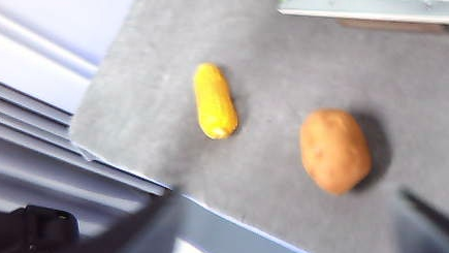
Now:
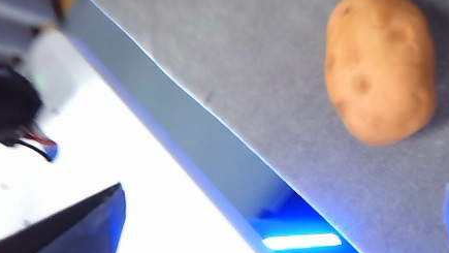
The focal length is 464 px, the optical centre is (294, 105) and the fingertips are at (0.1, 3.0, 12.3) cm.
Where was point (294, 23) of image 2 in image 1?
[288, 151]
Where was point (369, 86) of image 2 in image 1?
[323, 153]
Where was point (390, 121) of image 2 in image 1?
[340, 170]
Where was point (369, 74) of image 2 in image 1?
[321, 147]
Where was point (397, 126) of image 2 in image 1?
[345, 172]
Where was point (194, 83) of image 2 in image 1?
[233, 210]
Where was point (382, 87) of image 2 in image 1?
[330, 151]
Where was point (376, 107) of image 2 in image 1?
[329, 164]
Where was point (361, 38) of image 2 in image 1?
[314, 130]
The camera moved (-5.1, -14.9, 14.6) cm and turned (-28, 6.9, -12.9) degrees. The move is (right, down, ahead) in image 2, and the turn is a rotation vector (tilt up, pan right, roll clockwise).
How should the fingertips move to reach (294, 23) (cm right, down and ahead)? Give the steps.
Match in image 1: (288, 151)
Lens distortion: small
With the camera's turn undone = (288, 151) rotated by (28, -6.9, 12.9) degrees = (245, -94)
Disparity in y = -94 − 23 = -117 px
Pixels from centre = -94 − 105 = -199 px
Depth = (focal length × move down − pixels from centre × move ahead) / disparity = (464 × (-14.9) − (-199) × 14.6) / (-117) = (-6913.6 − (-2905.4)) / (-117) = -4008.2 / (-117) = 34.3 cm
Right of the camera = (x − centre x) × depth / focal length = (294 − 294) × 34.3 / 464 = 0.0 cm
Down from the camera = (y − centre y) × depth / focal length = (23 − 105) × 34.3 / 464 = -6.1 cm
Offset = (right, down, depth) − fingertips = (0.0, -6.1, 34.3) − (0.1, 3.0, 12.3) = (-0.1, -9.1, 22.0) cm
Would the fingertips close on that exact spot? no
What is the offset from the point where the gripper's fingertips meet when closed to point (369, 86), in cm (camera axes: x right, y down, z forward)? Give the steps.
Match in image 1: (323, 153)
Lens distortion: small
With the camera's turn undone = (323, 153) rotated by (28, -6.9, 12.9) degrees = (281, -82)
Disparity in y = -82 − 86 = -168 px
Pixels from centre = -82 − 105 = -187 px
Depth = (focal length × move down − pixels from centre × move ahead) / disparity = (464 × (-14.9) − (-187) × 14.6) / (-168) = (-6913.6 − (-2730.2)) / (-168) = -4183.4 / (-168) = 24.9 cm
Right of the camera = (x − centre x) × depth / focal length = (369 − 294) × 24.9 / 464 = 4.0 cm
Down from the camera = (y − centre y) × depth / focal length = (86 − 105) × 24.9 / 464 = -1.0 cm
Offset = (right, down, depth) − fingertips = (4.0, -1.0, 24.9) − (0.1, 3.0, 12.3) = (3.9, -4.0, 12.6) cm
Would the fingertips close on that exact spot? no
